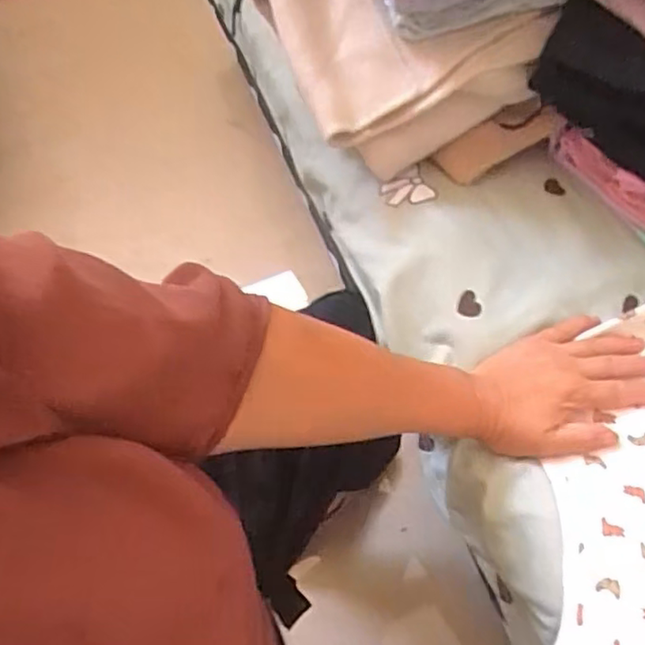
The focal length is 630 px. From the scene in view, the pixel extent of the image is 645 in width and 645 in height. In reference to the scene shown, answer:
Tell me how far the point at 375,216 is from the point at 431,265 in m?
0.088

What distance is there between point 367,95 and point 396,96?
0.088ft

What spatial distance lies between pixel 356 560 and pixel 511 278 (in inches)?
23.26

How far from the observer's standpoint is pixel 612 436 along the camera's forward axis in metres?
0.468

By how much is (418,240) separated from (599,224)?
0.174m

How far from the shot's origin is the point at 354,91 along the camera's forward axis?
0.584 metres

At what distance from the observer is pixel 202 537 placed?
0.957 ft

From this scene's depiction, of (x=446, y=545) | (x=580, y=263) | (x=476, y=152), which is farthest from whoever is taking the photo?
(x=446, y=545)

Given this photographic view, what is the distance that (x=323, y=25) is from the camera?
0.598 m

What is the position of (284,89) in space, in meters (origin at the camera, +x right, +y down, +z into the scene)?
(-0.039, -0.285, 0.786)

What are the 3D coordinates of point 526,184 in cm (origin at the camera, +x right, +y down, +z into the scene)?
(20.9, -13.9, 61.0)

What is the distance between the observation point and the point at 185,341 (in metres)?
0.329

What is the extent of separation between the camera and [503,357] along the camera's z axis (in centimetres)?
51.5

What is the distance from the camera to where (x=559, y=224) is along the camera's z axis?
0.573m

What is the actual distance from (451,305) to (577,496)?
0.196 metres

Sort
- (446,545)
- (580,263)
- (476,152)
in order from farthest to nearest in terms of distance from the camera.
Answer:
(446,545)
(476,152)
(580,263)

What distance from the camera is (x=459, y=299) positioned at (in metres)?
0.559

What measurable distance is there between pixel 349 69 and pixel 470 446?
356 mm

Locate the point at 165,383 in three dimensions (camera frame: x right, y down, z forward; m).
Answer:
(-0.072, 0.030, 0.321)

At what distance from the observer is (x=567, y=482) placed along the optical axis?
460 mm

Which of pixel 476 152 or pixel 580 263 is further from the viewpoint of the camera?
pixel 476 152

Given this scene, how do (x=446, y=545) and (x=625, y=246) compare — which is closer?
(x=625, y=246)
